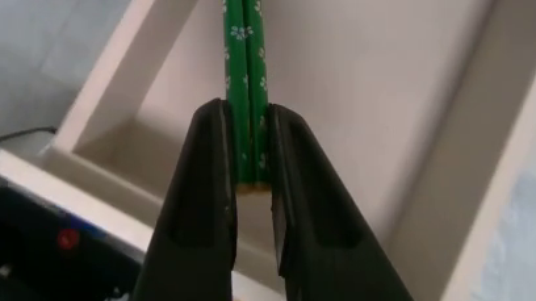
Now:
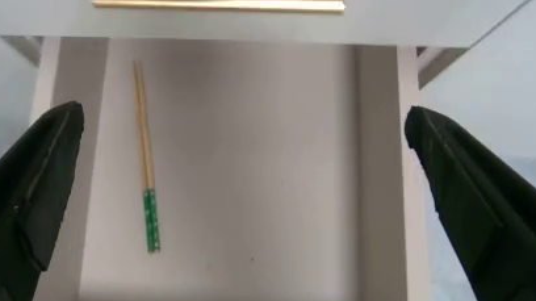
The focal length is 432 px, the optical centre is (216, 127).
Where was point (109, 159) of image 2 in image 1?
[214, 3]
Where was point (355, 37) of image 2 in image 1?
out of view
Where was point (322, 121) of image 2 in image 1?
[428, 56]
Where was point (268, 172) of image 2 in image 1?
[357, 80]
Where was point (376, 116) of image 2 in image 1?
[497, 63]
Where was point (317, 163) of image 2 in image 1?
[406, 92]
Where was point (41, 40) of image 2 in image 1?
out of view
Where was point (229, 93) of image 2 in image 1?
out of view
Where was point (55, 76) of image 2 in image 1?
out of view
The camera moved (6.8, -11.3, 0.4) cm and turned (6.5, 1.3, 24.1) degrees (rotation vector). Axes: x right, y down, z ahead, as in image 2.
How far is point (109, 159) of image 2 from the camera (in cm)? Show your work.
Same point in image 1: (214, 3)
Lens distortion: small
With the camera's turn undone = (214, 3) rotated by (-6.5, -1.3, -24.1) degrees = (165, 66)
Disparity in y = 66 − 159 = -93 px
Pixels from centre = 66 − 127 = -61 px
Depth = (focal length × move down − pixels from centre × move ahead) / disparity = (432 × (-11.3) − (-61) × 0.4) / (-93) = (-4881.6 − (-24.4)) / (-93) = -4857.2 / (-93) = 52.2 cm
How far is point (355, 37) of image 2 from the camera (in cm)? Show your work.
Same point in image 1: out of view, so can't triangulate
Estimated depth ≈ 36.9 cm
